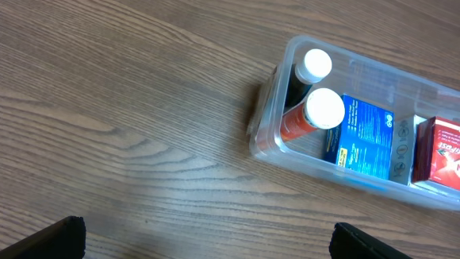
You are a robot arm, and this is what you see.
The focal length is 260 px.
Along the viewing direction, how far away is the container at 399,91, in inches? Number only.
12.4

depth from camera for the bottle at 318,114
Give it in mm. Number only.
206

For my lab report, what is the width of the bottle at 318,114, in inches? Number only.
1.1

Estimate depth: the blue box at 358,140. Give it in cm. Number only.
33.3

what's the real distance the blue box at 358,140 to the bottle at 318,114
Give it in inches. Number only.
6.6

